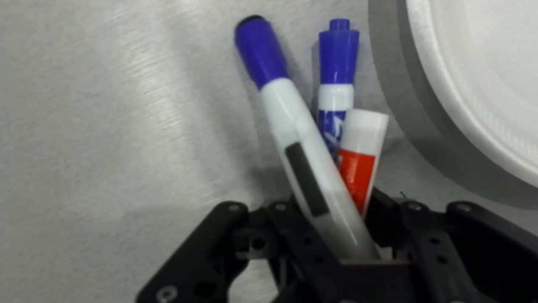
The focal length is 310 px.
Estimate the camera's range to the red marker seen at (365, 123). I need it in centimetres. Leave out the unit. 12.6
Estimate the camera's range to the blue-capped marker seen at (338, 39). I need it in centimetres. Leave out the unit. 12.9
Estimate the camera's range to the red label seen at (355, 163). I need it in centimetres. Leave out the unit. 12.8
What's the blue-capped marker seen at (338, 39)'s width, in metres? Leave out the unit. 0.015
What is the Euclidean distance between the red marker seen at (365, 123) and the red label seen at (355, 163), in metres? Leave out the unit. 0.017
